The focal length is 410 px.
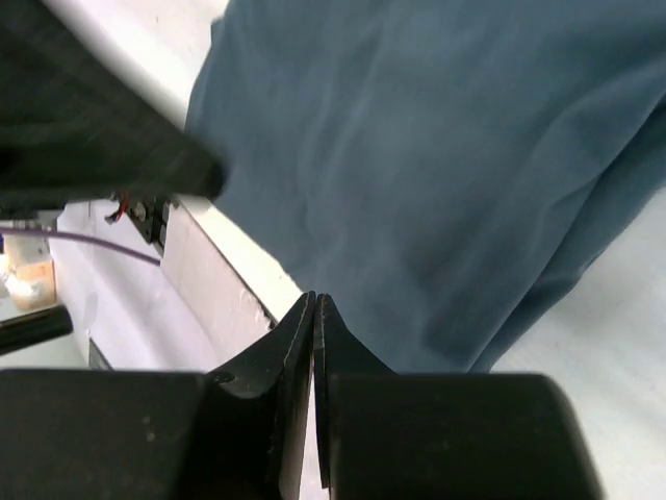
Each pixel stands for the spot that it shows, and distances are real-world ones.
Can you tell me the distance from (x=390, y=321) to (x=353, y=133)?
0.311ft

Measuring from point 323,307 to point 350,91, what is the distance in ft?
0.397

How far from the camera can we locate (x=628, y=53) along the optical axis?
115mm

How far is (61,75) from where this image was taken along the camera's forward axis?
0.098 metres

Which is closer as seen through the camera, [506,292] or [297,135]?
[506,292]

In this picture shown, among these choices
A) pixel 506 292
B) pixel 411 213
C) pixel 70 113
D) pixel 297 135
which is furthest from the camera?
pixel 297 135

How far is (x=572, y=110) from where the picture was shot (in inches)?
5.05

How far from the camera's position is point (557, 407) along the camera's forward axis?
0.106 ft

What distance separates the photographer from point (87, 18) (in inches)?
17.07

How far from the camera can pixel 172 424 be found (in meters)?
0.031

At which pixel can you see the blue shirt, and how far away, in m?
[447,156], 0.165 m

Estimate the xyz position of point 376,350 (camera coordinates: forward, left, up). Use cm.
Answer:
(21.5, -2.3, -5.0)

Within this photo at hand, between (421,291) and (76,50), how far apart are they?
151 millimetres

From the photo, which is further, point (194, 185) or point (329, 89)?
point (329, 89)

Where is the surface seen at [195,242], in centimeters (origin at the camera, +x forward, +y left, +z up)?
(38.1, 12.9, 1.3)

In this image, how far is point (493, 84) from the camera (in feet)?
0.478

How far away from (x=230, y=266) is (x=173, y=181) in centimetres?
23.3

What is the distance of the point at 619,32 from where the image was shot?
115 millimetres
